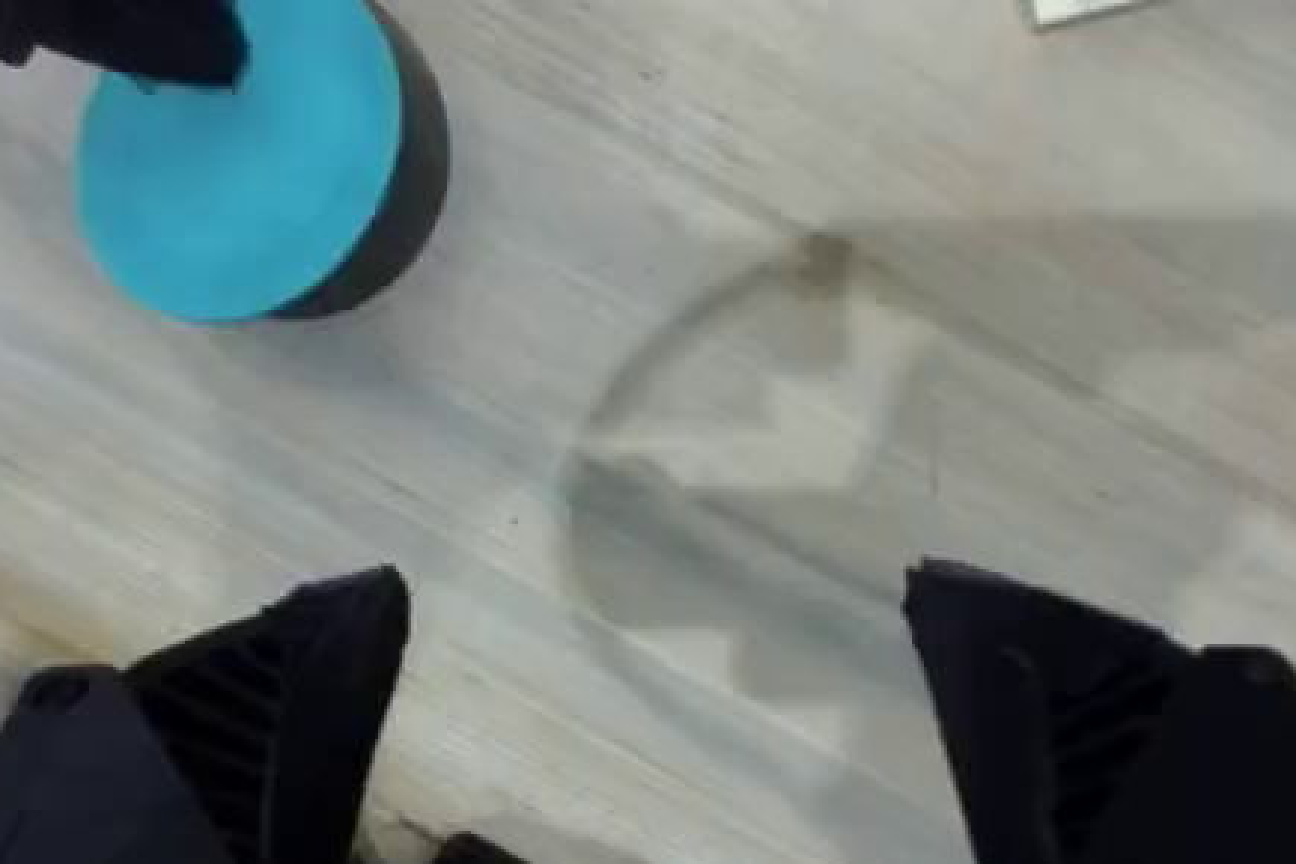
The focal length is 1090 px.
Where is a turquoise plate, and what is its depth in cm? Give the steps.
Location: (239, 168)
Endpoints: (78, 160), (448, 160)
Size in the image = 448 - 78 = 370 px
Actual size ≈ 11.5 cm
Depth = focal length · actual size / size in the image = 1090 · 11.5 / 370 = 33.9 cm
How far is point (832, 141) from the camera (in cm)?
33.3
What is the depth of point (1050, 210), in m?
0.330
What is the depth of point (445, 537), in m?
0.382
